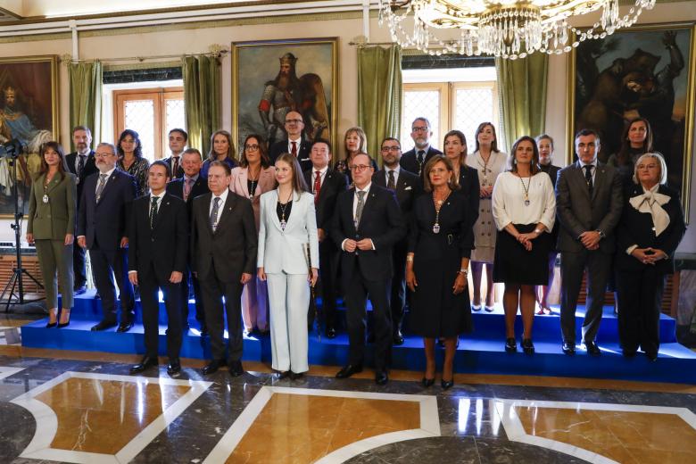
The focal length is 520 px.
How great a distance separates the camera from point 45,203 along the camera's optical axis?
479 centimetres

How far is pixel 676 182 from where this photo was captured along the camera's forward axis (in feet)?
17.9

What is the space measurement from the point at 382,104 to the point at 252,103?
5.18ft

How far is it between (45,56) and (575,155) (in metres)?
6.71

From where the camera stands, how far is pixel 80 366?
14.3 ft

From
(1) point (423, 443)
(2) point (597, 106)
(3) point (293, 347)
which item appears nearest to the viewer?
(1) point (423, 443)

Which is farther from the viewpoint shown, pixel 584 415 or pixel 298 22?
pixel 298 22

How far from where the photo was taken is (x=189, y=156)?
451 centimetres

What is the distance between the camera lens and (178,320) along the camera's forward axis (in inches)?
163

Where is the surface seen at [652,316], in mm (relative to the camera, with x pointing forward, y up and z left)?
(3973, -648, -2343)

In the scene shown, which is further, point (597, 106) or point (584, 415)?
point (597, 106)

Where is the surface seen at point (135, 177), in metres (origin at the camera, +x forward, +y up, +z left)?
(4.97, 0.53, 2.05)

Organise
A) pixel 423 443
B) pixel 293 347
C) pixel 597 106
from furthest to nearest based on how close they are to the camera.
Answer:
pixel 597 106, pixel 293 347, pixel 423 443

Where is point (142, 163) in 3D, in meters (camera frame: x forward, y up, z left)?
(5.04, 0.67, 2.01)

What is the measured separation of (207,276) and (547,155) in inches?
124

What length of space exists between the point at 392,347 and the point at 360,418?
91 centimetres

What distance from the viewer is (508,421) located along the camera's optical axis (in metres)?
3.29

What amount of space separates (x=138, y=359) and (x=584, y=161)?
161 inches

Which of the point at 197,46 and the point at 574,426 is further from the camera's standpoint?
the point at 197,46

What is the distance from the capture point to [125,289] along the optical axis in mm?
4676

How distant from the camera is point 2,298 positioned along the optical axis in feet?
20.7

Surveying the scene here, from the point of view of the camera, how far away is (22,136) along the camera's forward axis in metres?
6.90

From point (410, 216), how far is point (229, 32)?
3.95 metres
